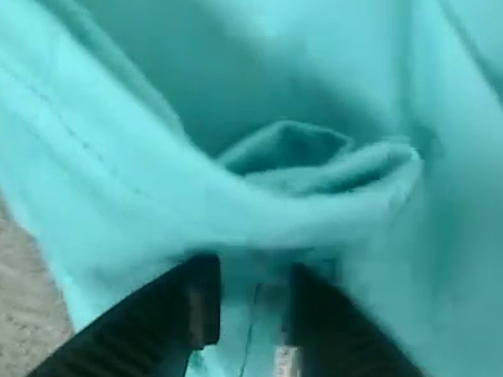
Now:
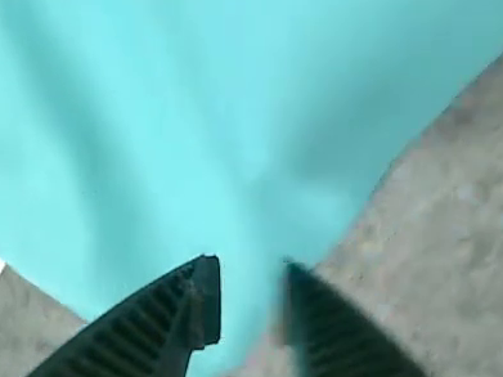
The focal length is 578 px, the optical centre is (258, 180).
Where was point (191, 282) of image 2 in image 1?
on the gripper
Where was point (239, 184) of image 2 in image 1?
out of view
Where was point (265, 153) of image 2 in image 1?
hidden
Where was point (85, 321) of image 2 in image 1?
out of view
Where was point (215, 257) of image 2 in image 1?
on the gripper
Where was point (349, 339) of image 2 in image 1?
on the gripper
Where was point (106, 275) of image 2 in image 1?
out of view
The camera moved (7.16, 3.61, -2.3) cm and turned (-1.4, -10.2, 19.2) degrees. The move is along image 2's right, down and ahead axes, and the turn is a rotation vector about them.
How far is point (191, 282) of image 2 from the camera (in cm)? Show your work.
In image 1: it moves with the camera, so can't triangulate
Depth by eye ~ 12.2 cm
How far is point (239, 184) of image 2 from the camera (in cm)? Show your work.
In image 1: out of view, so can't triangulate
Depth by eye ~ 17.9 cm
